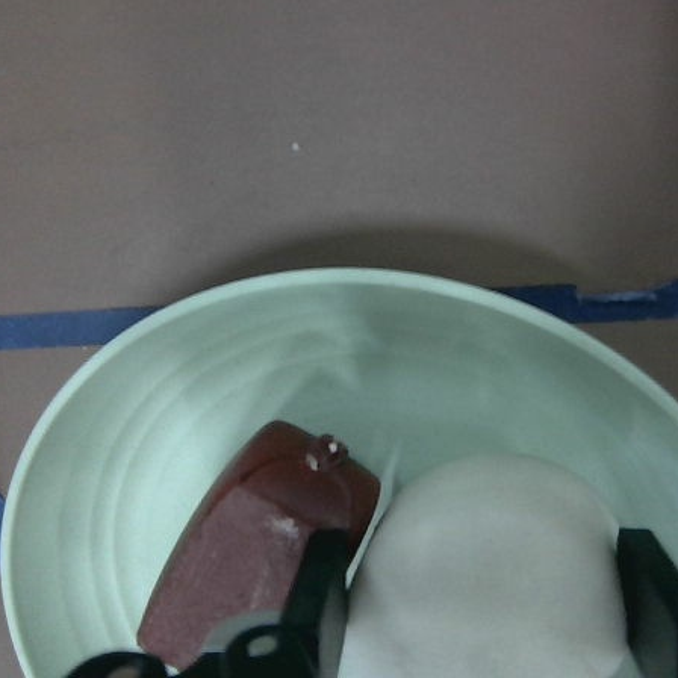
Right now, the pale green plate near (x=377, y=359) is 2.2 inches from the gripper tips.
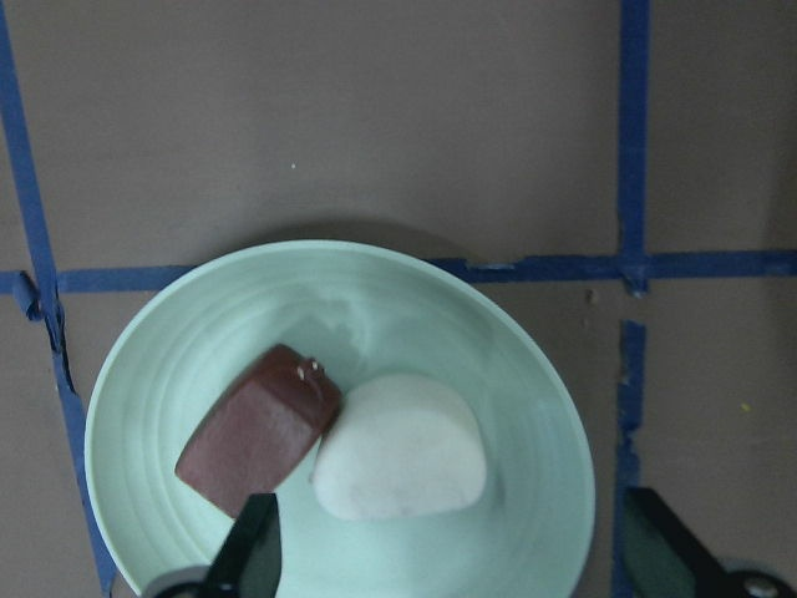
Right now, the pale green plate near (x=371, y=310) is 3.5 inches from the gripper tips.
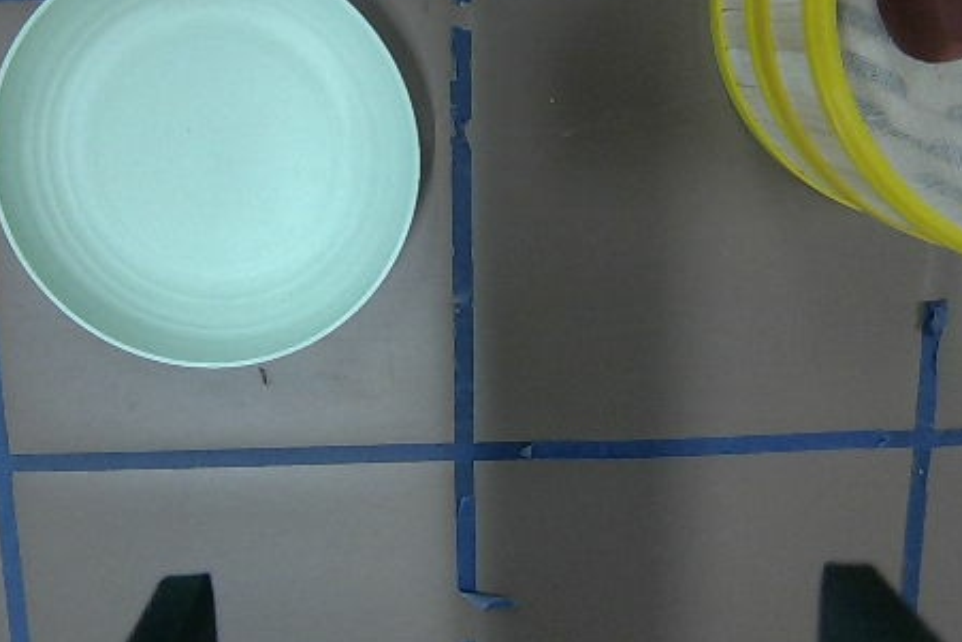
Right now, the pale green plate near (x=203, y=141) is 14.2 inches from the gripper tips.
